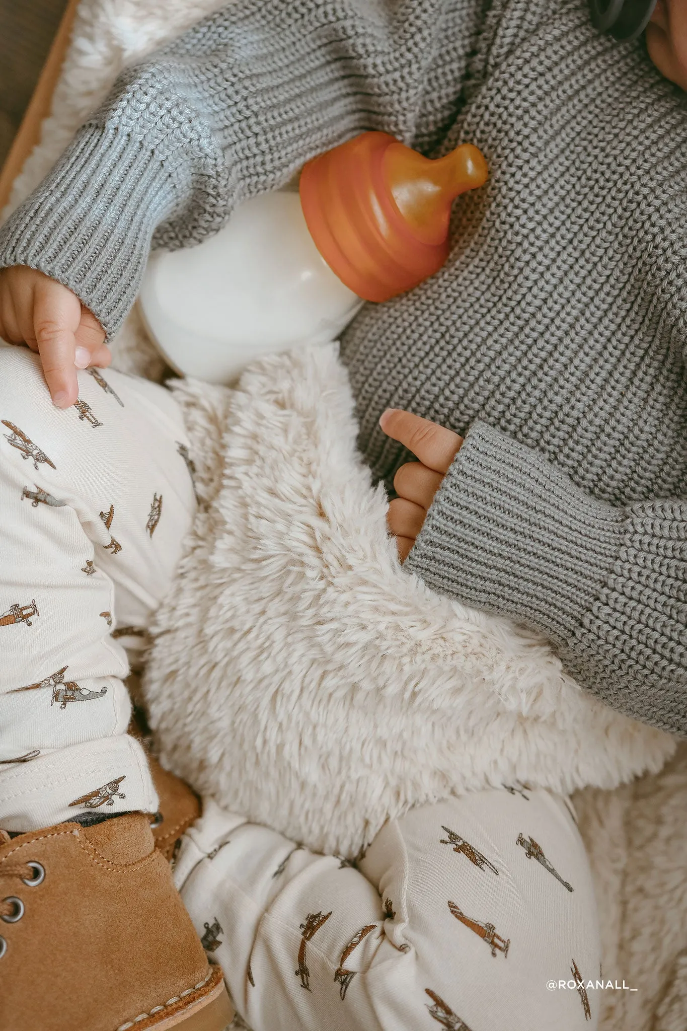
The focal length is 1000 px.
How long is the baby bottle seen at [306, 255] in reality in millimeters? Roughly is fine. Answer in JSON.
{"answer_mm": 142}
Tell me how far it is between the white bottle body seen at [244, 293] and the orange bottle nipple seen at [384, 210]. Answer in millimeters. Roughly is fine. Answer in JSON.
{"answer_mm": 62}
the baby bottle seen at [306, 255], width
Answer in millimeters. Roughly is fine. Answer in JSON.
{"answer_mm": 57}
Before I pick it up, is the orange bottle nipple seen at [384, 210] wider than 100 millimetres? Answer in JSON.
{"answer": false}
